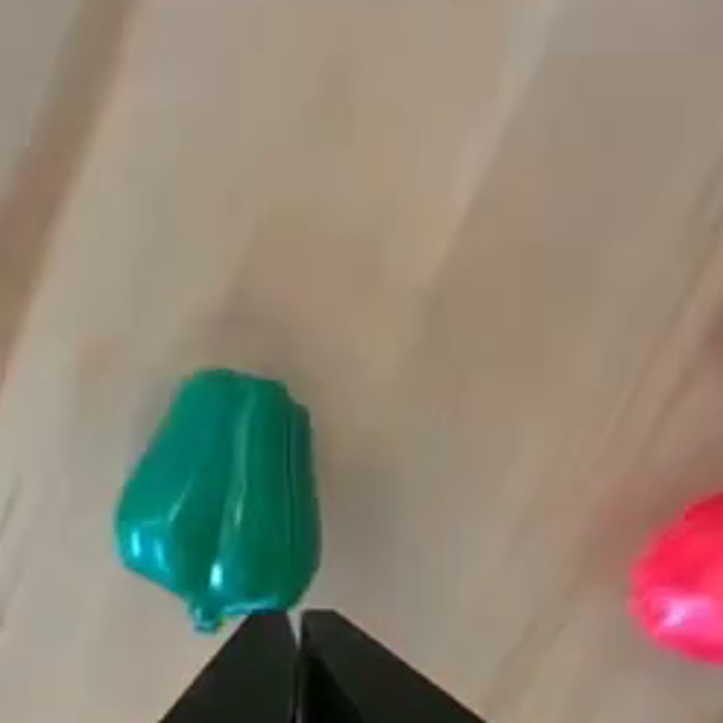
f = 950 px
distance camera the green pepper
A) 21 centimeters
B) 12 centimeters
-> A) 21 centimeters
How wide is the green pepper where the fingers would close on it?
A) 12 centimeters
B) 7 centimeters
C) 3 centimeters
D) 4 centimeters
-> D) 4 centimeters
